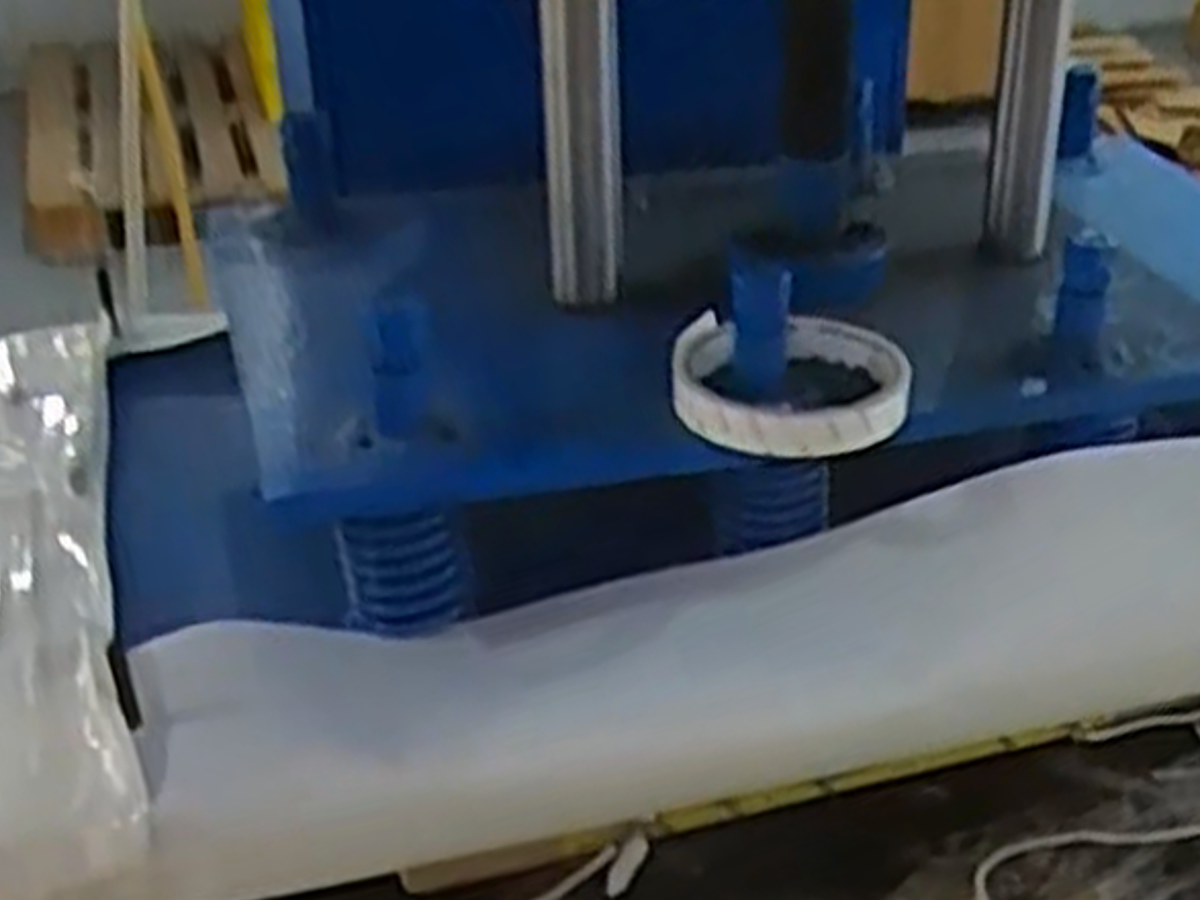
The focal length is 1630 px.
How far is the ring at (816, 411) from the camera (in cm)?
62.4
